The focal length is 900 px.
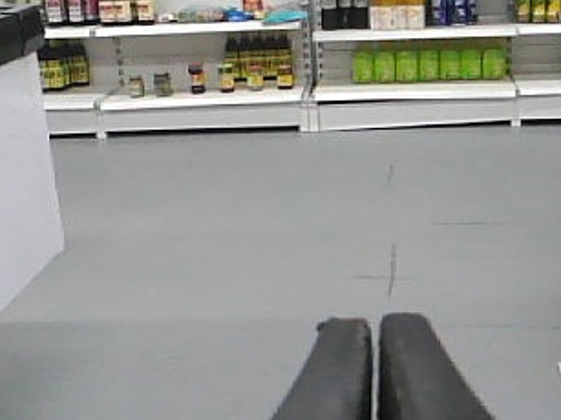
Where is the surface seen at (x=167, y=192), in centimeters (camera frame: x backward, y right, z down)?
(-338.1, -41.5, -6.5)

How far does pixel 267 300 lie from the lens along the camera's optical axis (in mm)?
2437

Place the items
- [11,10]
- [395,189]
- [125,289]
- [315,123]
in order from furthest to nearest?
[315,123], [395,189], [125,289], [11,10]

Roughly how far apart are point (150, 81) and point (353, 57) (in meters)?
1.00

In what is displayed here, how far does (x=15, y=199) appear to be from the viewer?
70.00 inches

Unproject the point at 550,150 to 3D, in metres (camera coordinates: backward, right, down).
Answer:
(-3.536, 1.078, -0.236)

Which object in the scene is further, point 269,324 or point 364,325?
point 269,324

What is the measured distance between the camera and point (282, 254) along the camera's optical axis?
2.73 m

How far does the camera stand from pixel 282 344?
220.3 centimetres

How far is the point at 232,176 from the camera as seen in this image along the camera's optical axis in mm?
3489

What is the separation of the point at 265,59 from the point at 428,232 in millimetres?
1663

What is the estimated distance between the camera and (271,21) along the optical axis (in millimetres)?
3964

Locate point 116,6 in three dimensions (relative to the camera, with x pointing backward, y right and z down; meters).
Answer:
(-4.057, -0.727, -0.906)

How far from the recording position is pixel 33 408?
2.04 m

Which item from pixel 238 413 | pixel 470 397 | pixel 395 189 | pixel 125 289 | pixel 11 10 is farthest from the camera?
pixel 395 189

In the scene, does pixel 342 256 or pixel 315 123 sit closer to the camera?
pixel 342 256

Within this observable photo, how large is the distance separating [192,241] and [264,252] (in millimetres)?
266

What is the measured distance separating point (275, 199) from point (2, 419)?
1.41 meters

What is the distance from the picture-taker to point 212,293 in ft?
8.25

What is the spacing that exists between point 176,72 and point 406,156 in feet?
4.49

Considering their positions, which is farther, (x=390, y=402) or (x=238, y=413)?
(x=238, y=413)

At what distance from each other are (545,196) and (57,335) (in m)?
1.66

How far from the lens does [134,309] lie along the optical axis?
8.054ft
